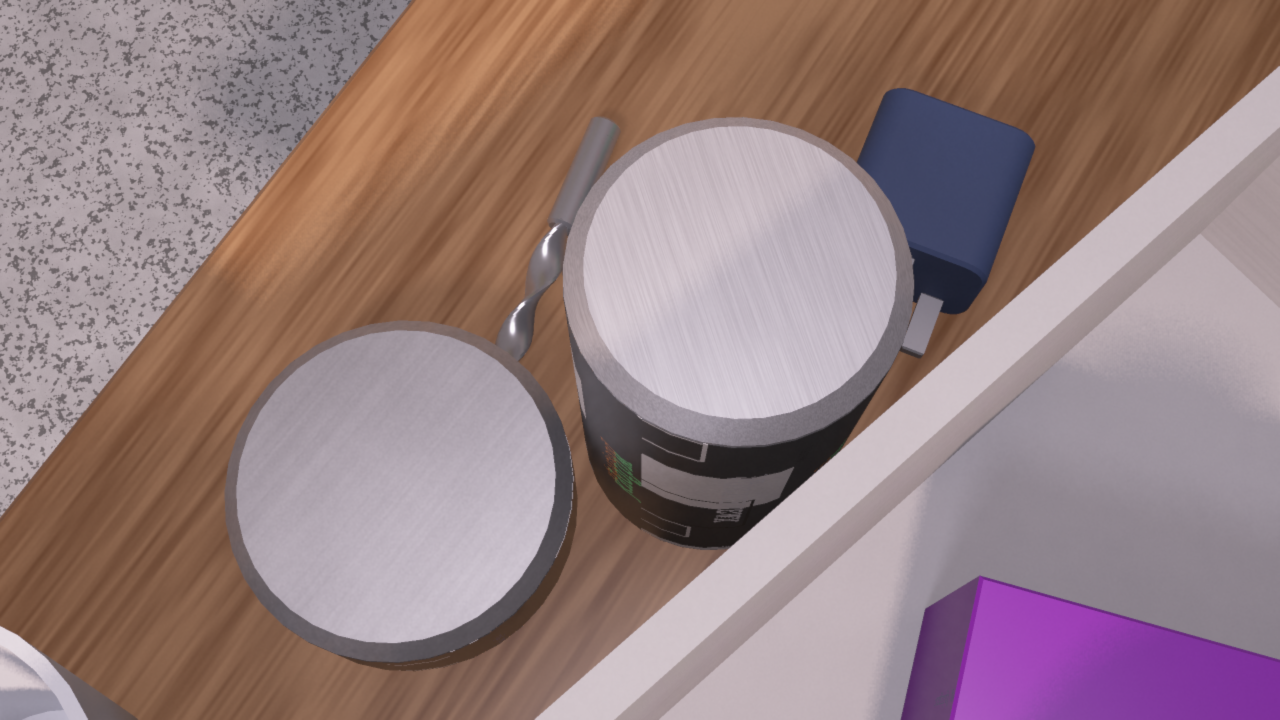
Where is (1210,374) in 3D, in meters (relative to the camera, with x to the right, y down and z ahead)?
(0.155, 0.004, 0.369)

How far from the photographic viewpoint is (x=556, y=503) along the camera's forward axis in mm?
326

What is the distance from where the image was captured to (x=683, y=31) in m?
0.403

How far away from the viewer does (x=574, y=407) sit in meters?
0.369

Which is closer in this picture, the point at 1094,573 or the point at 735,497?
the point at 735,497

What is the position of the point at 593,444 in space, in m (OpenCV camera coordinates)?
(-0.011, 0.020, 0.316)

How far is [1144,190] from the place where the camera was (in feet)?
0.665

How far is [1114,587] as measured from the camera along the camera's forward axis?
0.351m

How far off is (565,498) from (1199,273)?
190mm

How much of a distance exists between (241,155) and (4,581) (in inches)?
41.34

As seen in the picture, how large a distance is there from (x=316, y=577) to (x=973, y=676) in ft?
0.497

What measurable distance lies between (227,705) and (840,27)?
10.10 inches

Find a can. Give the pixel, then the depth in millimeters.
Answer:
(729, 321), 247 millimeters

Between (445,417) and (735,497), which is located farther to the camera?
(445,417)

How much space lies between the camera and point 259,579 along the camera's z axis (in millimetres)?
320

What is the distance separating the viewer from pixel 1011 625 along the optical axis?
0.289 metres

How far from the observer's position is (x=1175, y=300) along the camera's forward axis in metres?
0.375

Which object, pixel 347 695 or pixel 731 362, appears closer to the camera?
pixel 731 362
